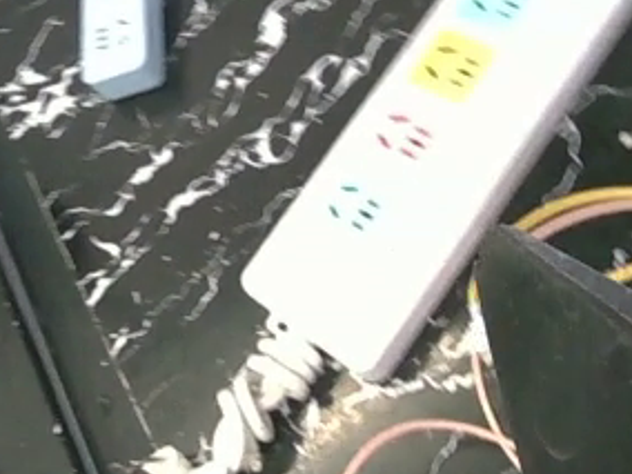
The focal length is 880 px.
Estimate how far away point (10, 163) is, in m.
0.561
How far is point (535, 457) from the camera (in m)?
0.121
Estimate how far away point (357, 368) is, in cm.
37.7
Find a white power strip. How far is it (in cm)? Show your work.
Pixel: (374, 241)
Edges: (414, 31), (555, 128)
Size in pixels = sqrt((555 - 414)^2 + (128 - 31)^2) = 171 px
Real size ≈ 8.3 cm
Depth = focal length * real size / size in pixels = 880 * 8.3 / 171 = 42.7 cm
